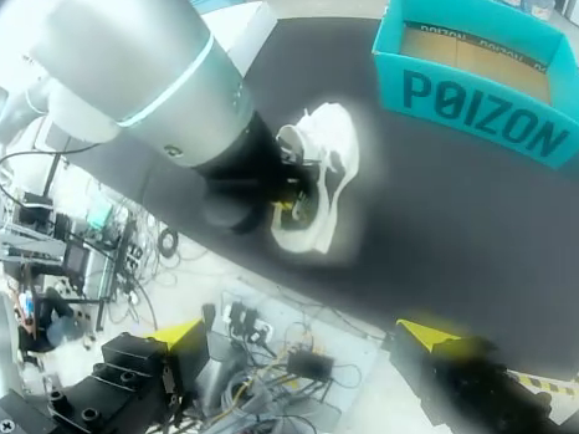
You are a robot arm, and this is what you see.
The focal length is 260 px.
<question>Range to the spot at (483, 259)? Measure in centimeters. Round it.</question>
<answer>35cm</answer>
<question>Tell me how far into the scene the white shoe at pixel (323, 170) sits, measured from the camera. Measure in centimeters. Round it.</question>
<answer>40cm</answer>
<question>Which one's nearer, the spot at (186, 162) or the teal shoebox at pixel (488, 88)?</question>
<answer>The spot at (186, 162)</answer>
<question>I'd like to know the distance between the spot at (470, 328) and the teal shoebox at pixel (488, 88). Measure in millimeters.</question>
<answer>386mm</answer>
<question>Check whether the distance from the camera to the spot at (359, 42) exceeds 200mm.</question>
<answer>Yep</answer>
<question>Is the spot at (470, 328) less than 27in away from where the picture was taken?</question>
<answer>Yep</answer>
